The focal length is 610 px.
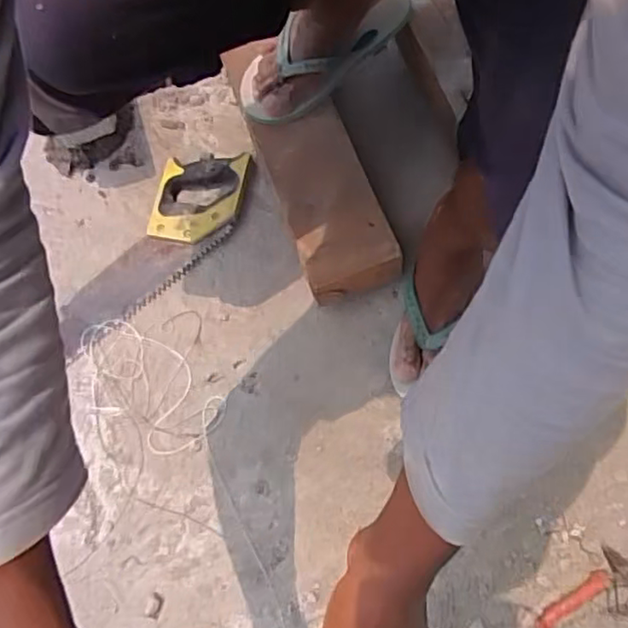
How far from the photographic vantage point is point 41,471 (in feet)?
1.077

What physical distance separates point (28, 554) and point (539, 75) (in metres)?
0.368

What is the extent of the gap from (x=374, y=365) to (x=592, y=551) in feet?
1.071

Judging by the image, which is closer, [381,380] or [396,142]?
[381,380]

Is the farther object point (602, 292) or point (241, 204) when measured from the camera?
point (241, 204)

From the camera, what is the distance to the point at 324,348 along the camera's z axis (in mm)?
792

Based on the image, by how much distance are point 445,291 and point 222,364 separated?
0.294 metres

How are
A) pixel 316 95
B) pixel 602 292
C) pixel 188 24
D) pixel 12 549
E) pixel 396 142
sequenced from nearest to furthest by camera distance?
pixel 602 292 < pixel 12 549 < pixel 188 24 < pixel 316 95 < pixel 396 142

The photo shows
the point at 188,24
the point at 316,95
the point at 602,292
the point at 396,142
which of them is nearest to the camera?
the point at 602,292

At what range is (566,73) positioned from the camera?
242mm

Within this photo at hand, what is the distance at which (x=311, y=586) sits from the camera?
0.709 m

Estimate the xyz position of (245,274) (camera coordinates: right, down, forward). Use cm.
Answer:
(-8.7, -5.4, 81.1)

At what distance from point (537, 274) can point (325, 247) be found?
18.90 inches

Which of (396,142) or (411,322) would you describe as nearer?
(411,322)

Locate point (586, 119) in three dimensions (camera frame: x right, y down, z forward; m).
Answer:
(0.106, -0.076, 0.226)

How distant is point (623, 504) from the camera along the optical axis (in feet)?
2.301

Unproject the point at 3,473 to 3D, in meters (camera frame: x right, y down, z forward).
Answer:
(-0.147, 0.075, 0.312)

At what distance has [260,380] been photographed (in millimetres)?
787

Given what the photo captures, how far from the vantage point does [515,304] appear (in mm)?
290

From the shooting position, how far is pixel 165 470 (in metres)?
0.760

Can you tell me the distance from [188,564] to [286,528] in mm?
117

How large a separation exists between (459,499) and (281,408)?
47.0 cm

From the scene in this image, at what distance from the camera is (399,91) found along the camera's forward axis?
873 mm
